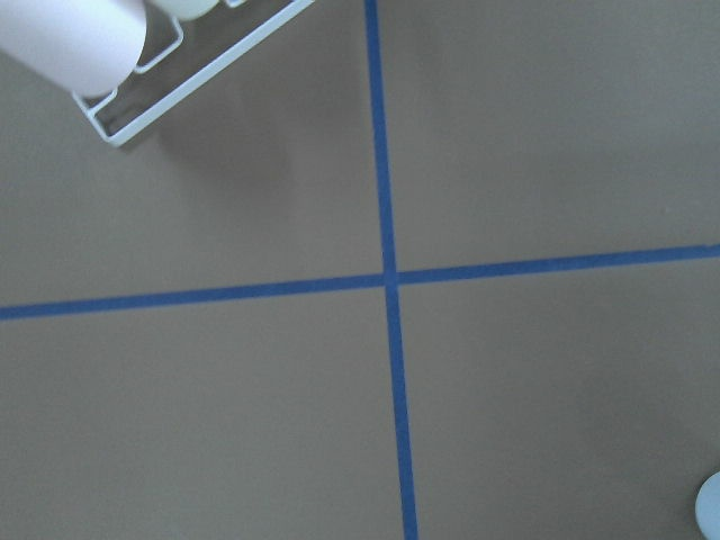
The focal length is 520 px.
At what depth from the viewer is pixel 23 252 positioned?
0.41 m

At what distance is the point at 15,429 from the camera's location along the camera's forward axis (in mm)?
395

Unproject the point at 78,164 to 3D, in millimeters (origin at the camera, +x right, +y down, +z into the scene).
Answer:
(-222, -85, 411)

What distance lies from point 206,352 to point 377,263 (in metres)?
0.14

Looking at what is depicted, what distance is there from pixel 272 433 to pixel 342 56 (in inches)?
11.57

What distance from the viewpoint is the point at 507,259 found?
0.39m

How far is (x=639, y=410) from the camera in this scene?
1.241 feet

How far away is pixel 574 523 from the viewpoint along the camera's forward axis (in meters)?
0.37

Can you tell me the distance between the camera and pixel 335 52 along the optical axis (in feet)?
1.35

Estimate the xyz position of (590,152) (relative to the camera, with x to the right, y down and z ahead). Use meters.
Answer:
(0.174, -0.092, 0.397)

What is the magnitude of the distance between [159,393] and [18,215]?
18.0cm

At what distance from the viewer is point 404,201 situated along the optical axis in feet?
1.31

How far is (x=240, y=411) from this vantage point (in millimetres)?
390

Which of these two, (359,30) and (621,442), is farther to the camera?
(359,30)

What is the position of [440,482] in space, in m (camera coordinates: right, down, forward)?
(0.058, 0.152, 0.380)

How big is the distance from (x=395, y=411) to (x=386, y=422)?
0.01 m

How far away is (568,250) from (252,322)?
0.24m

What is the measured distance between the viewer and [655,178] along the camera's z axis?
1.289ft

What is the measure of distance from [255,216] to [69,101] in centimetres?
17.8

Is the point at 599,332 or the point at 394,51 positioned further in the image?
the point at 394,51

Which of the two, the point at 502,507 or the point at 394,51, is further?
the point at 394,51
